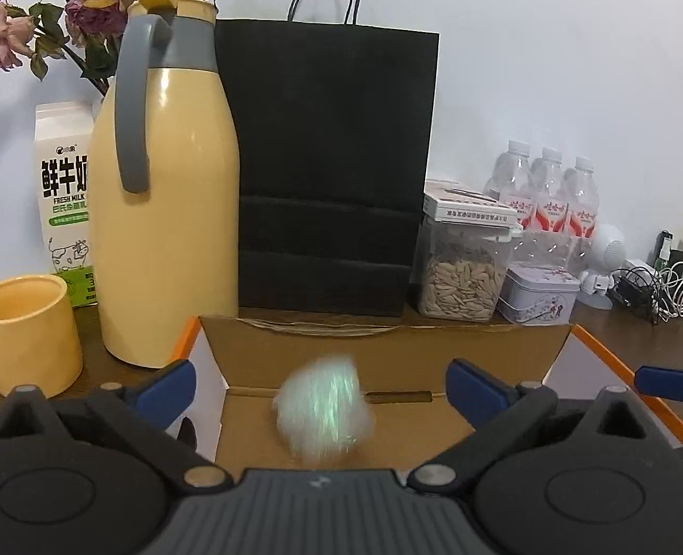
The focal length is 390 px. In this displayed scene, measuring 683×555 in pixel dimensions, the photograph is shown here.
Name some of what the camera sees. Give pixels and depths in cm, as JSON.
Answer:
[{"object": "seed jar", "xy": [462, 282], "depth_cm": 44.2}, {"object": "black paper bag", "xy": [329, 167], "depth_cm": 40.5}, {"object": "open cardboard box", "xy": [375, 334], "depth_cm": 28.9}, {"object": "yellow mug", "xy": [26, 334], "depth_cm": 21.7}, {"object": "milk carton", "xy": [63, 202], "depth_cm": 33.0}, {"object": "tin", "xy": [540, 300], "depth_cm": 45.2}]

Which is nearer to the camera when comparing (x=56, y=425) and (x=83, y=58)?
(x=56, y=425)

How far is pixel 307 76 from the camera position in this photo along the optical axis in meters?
0.372

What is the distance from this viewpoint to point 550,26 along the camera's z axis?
0.444 meters

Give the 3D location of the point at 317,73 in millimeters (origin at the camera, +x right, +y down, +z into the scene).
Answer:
(-23, -213, 371)

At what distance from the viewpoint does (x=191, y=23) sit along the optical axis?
0.796 feet

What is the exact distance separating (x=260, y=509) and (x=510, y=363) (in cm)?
31.5

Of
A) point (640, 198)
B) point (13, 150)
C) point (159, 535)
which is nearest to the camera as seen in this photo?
point (159, 535)

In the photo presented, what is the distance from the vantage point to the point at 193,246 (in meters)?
0.287

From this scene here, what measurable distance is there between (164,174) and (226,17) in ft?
1.048

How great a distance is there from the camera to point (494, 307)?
45.8 centimetres

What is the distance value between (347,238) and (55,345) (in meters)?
0.309

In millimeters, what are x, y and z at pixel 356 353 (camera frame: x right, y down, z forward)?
(12, 58, 294)

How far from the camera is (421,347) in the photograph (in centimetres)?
30.0

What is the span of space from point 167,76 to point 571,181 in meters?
0.557

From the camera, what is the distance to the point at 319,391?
0.238 metres

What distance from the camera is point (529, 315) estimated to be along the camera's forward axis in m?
0.456

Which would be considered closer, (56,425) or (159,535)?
(159,535)
